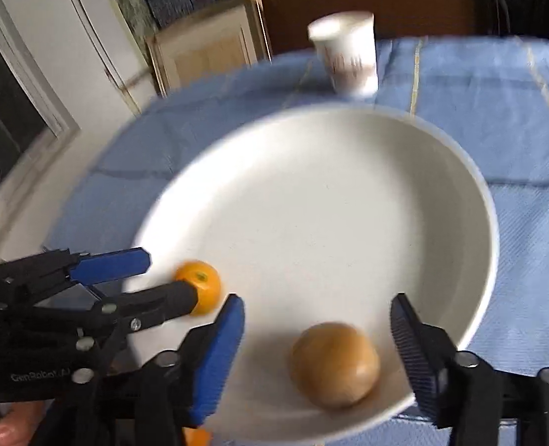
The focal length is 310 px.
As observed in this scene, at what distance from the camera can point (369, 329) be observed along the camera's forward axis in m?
0.161

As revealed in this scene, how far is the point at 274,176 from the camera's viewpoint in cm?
26.9

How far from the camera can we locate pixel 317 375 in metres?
0.126

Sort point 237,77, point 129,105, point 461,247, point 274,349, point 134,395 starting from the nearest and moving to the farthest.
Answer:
point 134,395 → point 461,247 → point 274,349 → point 237,77 → point 129,105

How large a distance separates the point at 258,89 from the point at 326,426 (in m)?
0.431

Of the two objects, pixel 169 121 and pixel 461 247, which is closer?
pixel 461 247

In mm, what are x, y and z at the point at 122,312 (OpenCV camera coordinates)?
(-68, 39, 120)

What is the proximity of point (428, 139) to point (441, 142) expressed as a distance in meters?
0.012

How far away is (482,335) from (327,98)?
30.5 centimetres

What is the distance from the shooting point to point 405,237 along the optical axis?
0.610 ft

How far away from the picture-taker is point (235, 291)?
215mm

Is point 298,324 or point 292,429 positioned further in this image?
point 298,324

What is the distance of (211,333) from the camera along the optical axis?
95 mm

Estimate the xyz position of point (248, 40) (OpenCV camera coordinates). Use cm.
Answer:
(-12.9, -73.3, 108.3)

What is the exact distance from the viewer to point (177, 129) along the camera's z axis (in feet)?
1.488

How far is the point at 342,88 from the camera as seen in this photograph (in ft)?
1.068

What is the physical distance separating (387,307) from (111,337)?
0.145m

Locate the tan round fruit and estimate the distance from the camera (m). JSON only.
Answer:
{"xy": [335, 364], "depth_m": 0.123}
